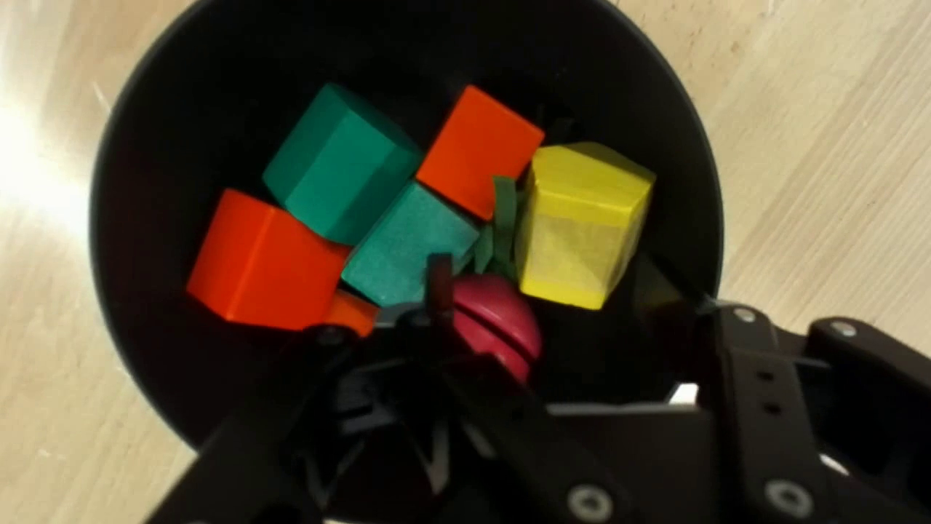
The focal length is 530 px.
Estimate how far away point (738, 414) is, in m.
0.082
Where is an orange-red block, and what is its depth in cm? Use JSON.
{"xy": [479, 148], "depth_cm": 15.9}
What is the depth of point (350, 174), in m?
0.158
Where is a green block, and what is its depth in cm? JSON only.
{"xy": [410, 237], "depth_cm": 16.4}
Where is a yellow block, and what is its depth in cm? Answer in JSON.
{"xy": [581, 225], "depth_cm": 15.0}
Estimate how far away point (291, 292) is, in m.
0.171
